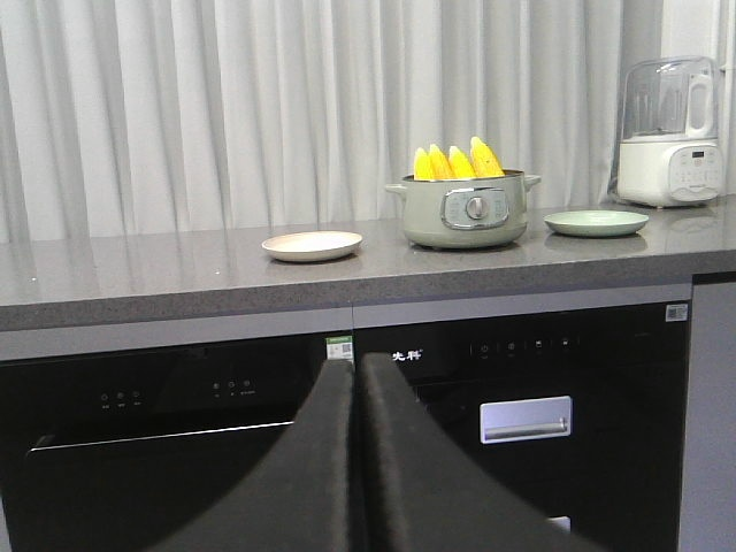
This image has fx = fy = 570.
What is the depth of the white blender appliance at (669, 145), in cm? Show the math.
True span ≈ 35.4 cm
Edges: (669, 58), (669, 206)
Span in the image = 206 − 58 = 148 px
Depth = focal length × true span ÷ span in the image = 570 × 35.4 ÷ 148 = 136.3 cm
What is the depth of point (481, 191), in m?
1.00
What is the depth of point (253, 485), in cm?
7.3
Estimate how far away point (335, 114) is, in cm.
143.0
